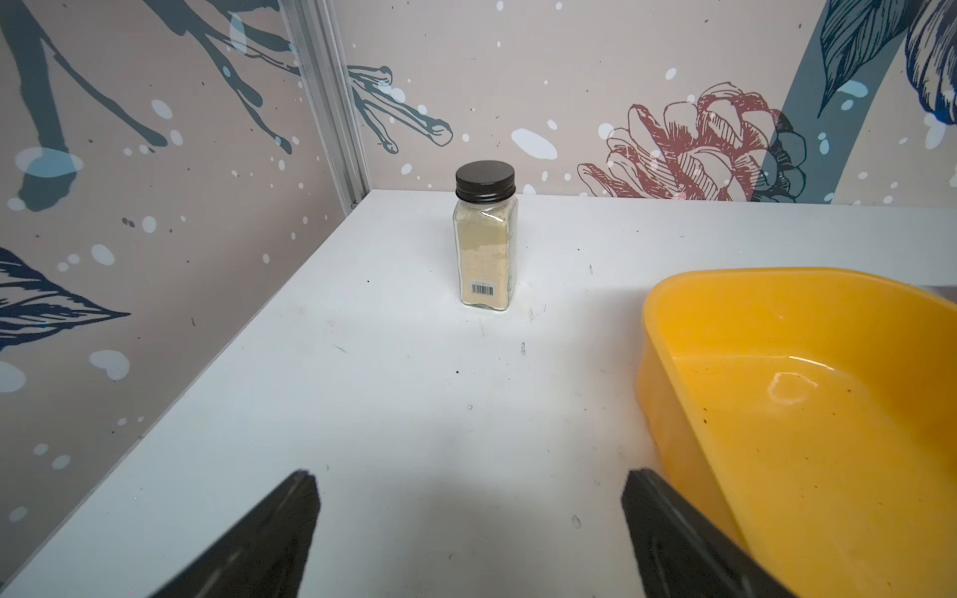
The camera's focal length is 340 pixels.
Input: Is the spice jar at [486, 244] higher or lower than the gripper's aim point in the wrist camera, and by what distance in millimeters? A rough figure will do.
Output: 7 up
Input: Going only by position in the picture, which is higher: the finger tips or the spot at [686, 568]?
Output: the finger tips
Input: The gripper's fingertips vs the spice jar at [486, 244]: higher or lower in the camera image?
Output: lower
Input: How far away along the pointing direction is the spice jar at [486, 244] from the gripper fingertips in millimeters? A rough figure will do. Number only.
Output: 169
